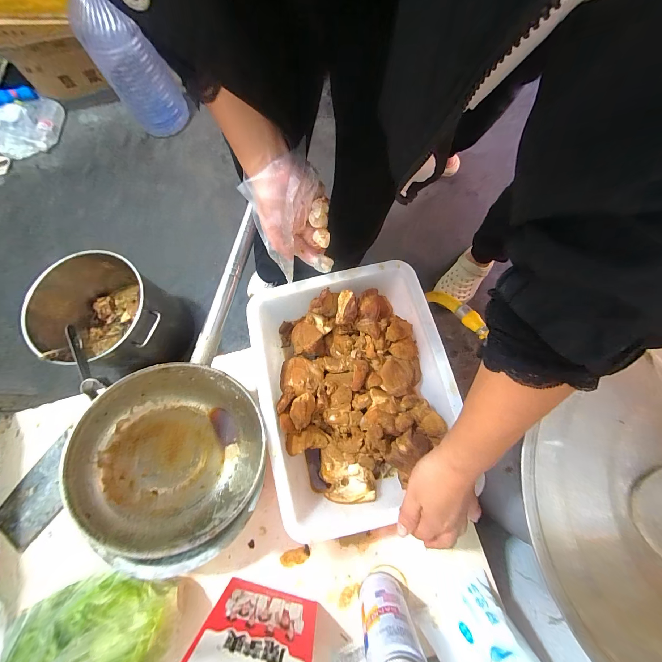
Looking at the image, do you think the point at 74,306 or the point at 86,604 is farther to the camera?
the point at 74,306

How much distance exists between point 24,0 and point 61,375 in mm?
1178

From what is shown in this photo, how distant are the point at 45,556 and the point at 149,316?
536 millimetres

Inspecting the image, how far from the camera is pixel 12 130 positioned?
45.75 inches

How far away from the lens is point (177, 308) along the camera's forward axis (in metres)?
1.03

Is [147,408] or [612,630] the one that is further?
[147,408]

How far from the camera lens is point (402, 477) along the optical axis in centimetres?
37.4

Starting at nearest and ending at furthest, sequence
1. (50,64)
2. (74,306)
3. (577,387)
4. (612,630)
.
(577,387), (612,630), (74,306), (50,64)

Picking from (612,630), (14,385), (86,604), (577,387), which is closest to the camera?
(577,387)

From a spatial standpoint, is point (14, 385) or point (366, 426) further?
point (14, 385)

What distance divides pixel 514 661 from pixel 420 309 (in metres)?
0.40

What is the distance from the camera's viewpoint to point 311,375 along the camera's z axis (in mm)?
419

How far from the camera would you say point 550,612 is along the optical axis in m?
0.40

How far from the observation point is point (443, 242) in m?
1.15

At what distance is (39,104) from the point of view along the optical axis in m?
1.19

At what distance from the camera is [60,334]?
2.703ft

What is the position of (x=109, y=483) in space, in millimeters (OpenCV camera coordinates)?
(-254, 176, 323)

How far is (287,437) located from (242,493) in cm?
8.5

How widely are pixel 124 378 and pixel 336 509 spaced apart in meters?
0.29

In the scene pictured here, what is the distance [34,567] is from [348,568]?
438mm

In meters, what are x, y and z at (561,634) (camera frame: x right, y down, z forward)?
(0.308, 0.404, 0.374)

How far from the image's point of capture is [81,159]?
1.20 meters

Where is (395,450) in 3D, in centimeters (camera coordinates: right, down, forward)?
(8.5, 15.9, 37.2)
